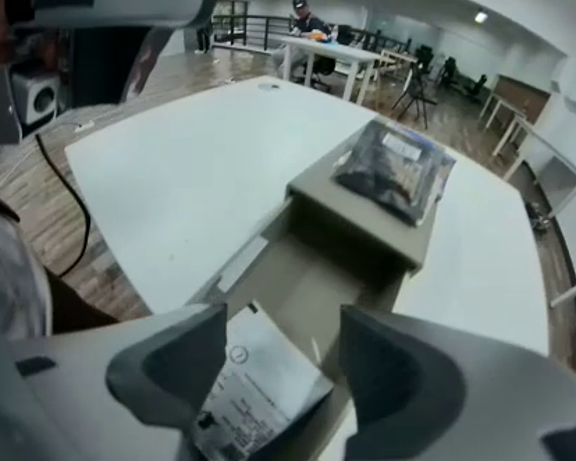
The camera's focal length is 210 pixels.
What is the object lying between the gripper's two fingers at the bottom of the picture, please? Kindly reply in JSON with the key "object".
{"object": "white package with printed black text"}

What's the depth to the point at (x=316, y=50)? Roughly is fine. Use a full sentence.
From the viewpoint of this photo, the point at (x=316, y=50) is 5 ft away.

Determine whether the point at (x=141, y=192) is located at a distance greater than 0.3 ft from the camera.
yes

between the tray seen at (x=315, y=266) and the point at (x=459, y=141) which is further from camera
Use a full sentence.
Looking at the tray seen at (x=315, y=266) and the point at (x=459, y=141), the one further back is the point at (x=459, y=141).

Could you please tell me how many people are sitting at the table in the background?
One person

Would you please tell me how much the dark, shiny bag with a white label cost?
I'm afraid the photo doesn't show what the bag cost, so I can't tell.

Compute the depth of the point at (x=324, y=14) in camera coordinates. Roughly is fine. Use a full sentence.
The point at (x=324, y=14) has a depth from the camera of 12 ft.

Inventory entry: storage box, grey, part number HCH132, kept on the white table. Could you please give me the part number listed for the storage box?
HCH132

